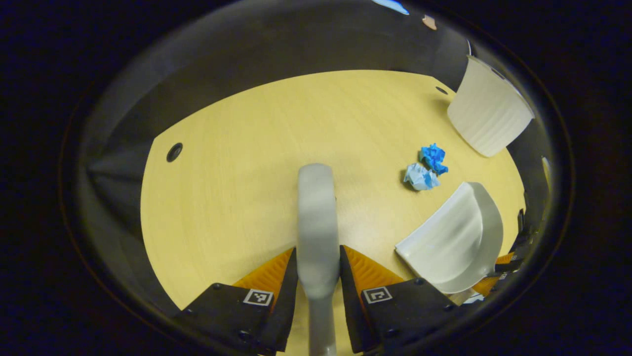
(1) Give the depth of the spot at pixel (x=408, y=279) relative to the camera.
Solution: 155 millimeters.
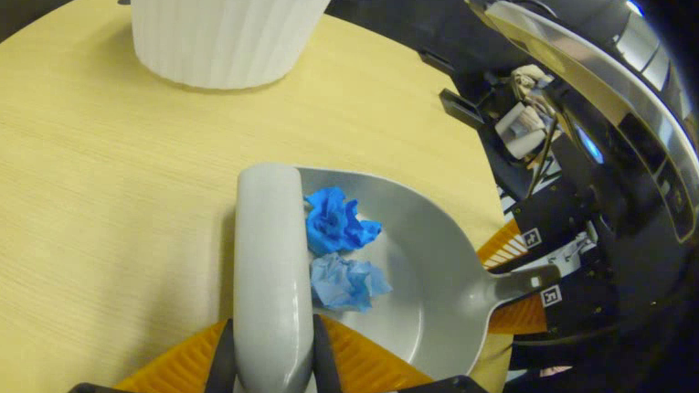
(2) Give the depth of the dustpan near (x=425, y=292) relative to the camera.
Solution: 229 millimeters.
